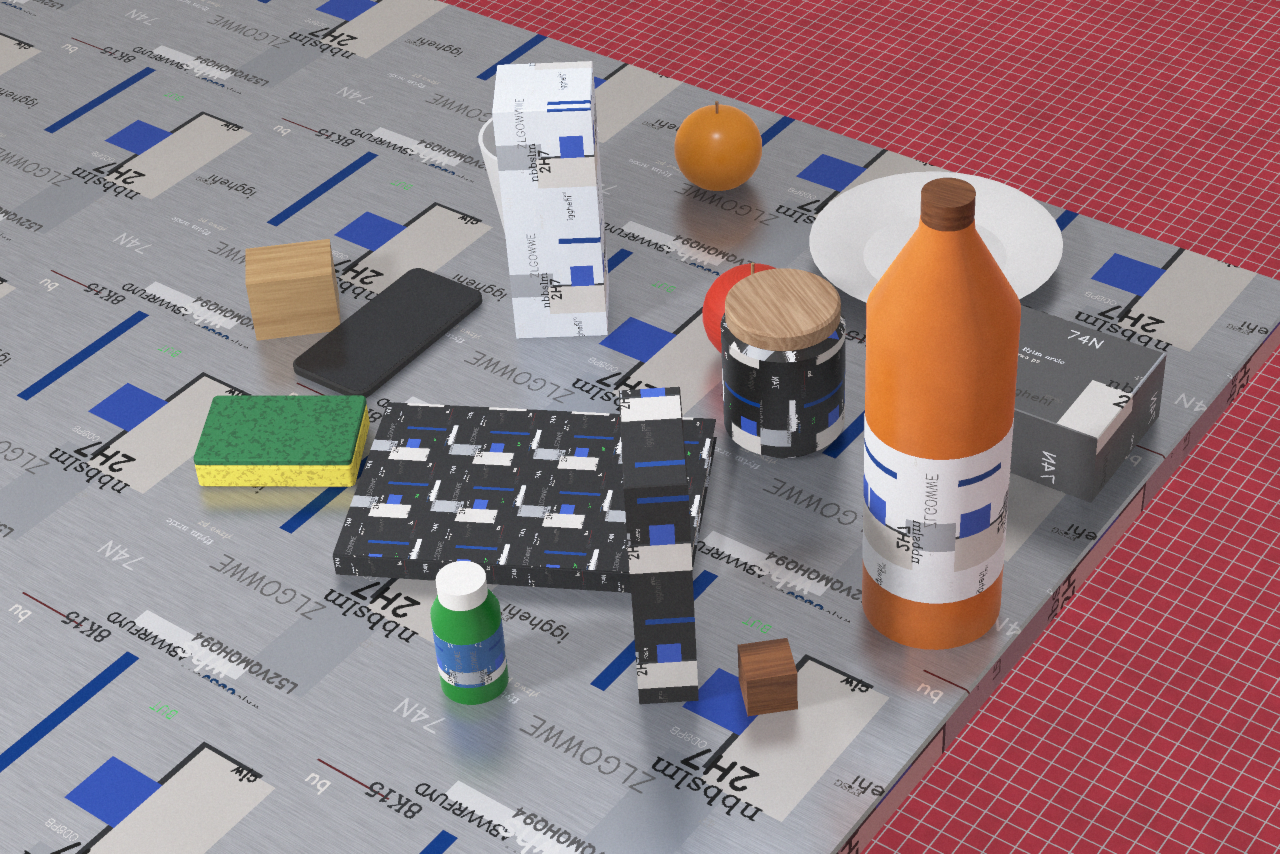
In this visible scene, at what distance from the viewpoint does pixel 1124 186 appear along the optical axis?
11.090 feet

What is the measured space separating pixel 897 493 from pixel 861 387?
0.284 metres

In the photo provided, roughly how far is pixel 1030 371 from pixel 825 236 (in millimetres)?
264

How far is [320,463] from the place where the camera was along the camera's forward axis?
1545 mm

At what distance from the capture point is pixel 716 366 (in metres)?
1.643

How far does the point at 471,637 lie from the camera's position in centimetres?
135.8

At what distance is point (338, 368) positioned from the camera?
1651 mm

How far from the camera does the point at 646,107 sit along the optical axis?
1.925 metres

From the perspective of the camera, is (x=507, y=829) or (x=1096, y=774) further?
(x=1096, y=774)

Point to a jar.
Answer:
(783,363)

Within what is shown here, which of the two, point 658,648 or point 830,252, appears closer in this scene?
point 658,648

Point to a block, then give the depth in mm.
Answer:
[292,289], 1672 mm

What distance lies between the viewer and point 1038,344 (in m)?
1.553

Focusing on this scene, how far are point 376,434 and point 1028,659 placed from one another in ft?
4.145

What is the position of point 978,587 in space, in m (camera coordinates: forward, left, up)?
(1.386, -0.207, -0.098)

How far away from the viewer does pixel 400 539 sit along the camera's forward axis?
58.62 inches

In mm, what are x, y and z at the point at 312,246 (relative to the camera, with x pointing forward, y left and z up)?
(1697, 246, 135)

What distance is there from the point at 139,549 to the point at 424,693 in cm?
24.8

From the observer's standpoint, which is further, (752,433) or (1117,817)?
(1117,817)
